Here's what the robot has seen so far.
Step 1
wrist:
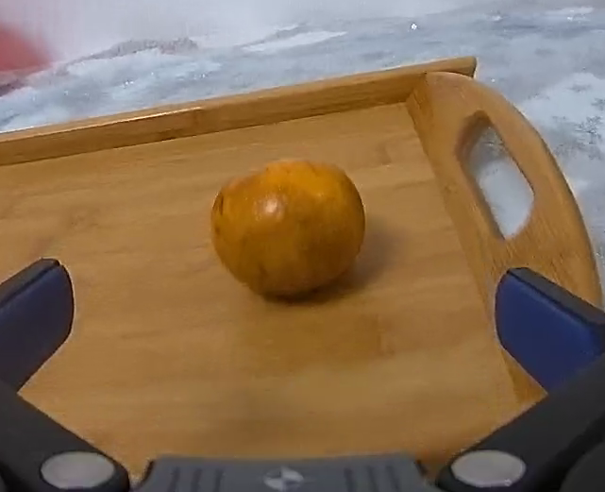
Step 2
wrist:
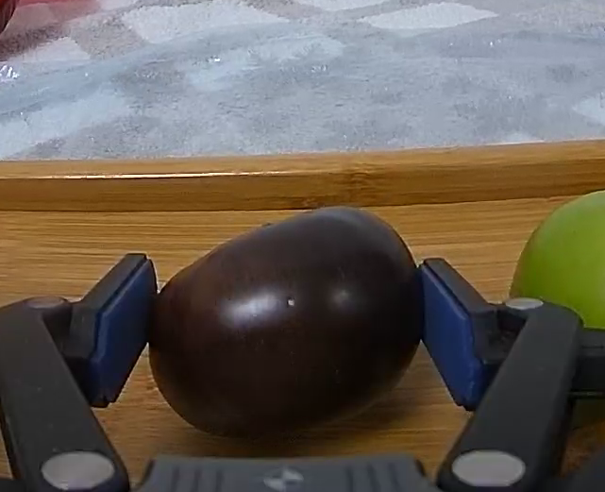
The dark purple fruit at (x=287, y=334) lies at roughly 12.0 cm from the camera.
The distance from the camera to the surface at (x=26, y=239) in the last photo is 24.5 cm.
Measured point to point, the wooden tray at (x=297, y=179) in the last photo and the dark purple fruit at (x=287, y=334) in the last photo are 12.8 cm apart.
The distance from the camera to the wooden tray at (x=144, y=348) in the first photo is 24.5 cm.
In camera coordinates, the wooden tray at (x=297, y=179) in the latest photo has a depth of 24.2 cm.
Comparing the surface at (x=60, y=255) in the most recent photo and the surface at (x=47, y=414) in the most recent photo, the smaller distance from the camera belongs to the surface at (x=47, y=414) in the most recent photo.
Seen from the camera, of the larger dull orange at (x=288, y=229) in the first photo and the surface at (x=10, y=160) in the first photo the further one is the surface at (x=10, y=160) in the first photo.
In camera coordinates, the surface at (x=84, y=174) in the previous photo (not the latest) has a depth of 36.7 cm.
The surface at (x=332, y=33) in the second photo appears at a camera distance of 41.5 cm.
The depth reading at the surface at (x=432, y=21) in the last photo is 43.1 cm.
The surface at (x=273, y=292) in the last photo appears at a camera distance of 12.1 cm.
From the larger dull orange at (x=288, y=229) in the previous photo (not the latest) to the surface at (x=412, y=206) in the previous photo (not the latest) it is 8.3 cm.
